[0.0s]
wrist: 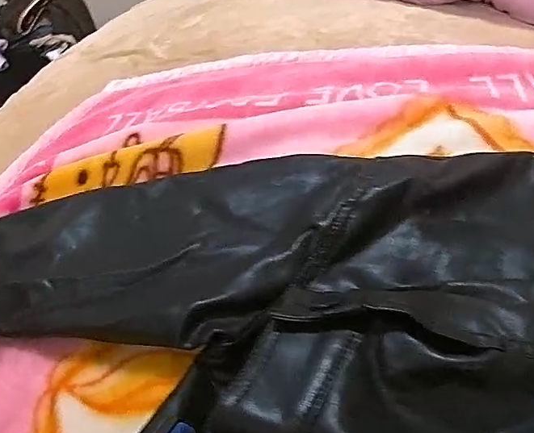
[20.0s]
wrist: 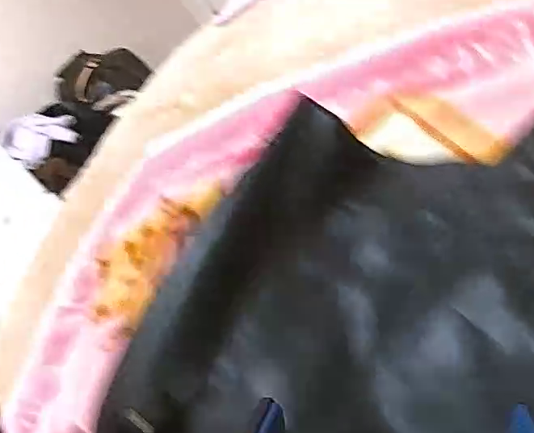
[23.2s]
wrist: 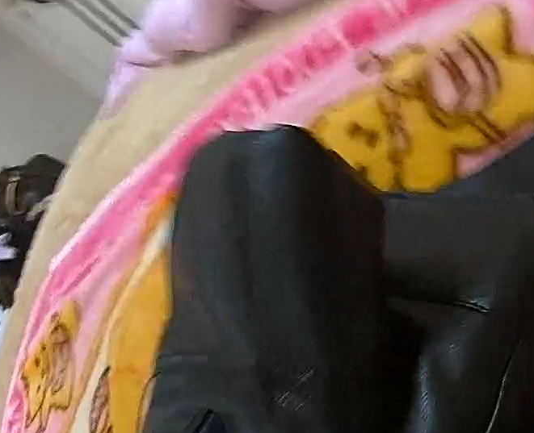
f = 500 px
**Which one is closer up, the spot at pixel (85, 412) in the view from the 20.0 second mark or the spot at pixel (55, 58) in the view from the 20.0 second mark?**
The spot at pixel (85, 412) in the view from the 20.0 second mark is the nearer one.

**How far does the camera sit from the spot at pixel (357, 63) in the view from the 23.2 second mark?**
I'd say 428 mm.

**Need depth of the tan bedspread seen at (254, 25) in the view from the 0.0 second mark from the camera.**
Estimated at 881 mm.

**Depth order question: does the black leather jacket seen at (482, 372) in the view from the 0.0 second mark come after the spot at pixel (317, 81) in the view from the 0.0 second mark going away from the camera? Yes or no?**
no

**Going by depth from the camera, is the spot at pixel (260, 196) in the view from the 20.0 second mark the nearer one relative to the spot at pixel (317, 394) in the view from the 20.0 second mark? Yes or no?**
no

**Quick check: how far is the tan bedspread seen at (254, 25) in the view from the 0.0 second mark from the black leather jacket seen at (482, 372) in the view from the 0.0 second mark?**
Roughly 824 mm in a straight line.

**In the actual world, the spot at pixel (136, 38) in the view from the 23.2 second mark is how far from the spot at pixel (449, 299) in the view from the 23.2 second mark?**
That's roughly 1594 mm.

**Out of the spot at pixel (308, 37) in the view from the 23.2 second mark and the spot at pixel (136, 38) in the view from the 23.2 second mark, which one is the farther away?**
The spot at pixel (136, 38) in the view from the 23.2 second mark is further away.

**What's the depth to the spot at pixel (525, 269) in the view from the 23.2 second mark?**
Roughly 136 mm from the viewpoint.

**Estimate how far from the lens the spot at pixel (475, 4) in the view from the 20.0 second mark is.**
About 595 mm from the camera.

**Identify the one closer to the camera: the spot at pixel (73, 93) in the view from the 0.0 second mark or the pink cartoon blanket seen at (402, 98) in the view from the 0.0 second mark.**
The pink cartoon blanket seen at (402, 98) in the view from the 0.0 second mark.

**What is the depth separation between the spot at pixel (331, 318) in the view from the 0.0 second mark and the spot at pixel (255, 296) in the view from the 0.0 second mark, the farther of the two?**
Roughly 44 mm.

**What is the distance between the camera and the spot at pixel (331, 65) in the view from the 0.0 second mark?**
It's 562 mm away.

